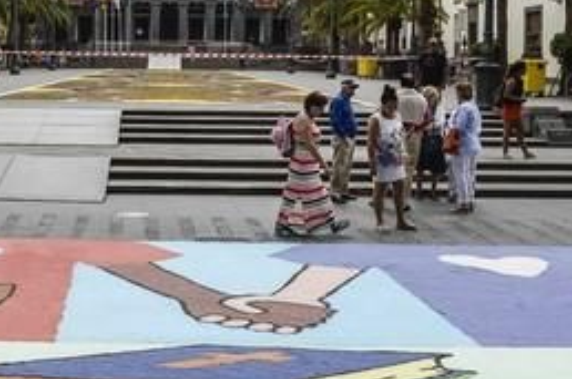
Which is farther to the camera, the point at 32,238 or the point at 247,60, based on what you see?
the point at 247,60

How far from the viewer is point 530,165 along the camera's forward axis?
18.0 meters

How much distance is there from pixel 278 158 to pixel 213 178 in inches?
64.8

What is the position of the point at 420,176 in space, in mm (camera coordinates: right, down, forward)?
(1861, -197, 15774)

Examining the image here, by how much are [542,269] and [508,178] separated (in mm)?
6628

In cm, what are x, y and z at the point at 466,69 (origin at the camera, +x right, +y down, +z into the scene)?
(532, -358, 3338)

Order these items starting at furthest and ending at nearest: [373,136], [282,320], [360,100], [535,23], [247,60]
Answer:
1. [247,60]
2. [535,23]
3. [360,100]
4. [373,136]
5. [282,320]

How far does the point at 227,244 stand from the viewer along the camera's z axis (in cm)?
1157

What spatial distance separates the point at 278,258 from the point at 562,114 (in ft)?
42.0

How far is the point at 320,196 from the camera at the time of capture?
1203 centimetres

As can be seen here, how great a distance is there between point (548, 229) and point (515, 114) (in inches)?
228

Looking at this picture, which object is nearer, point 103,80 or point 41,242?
point 41,242

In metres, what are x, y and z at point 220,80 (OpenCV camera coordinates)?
(-2.45, -4.07, 40.95)

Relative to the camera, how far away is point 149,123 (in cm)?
2123

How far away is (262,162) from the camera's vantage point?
17.4 meters

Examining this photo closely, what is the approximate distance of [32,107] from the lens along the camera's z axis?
74.6 ft

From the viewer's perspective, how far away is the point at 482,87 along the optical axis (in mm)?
24816

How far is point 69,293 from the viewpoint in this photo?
888 centimetres

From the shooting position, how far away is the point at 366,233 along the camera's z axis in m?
12.7

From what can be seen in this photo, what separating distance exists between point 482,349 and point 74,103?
18050 mm

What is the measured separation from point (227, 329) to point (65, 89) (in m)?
23.3

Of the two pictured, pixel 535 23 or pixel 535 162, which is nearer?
pixel 535 162

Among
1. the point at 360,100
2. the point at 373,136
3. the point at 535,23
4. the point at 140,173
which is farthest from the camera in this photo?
the point at 535,23
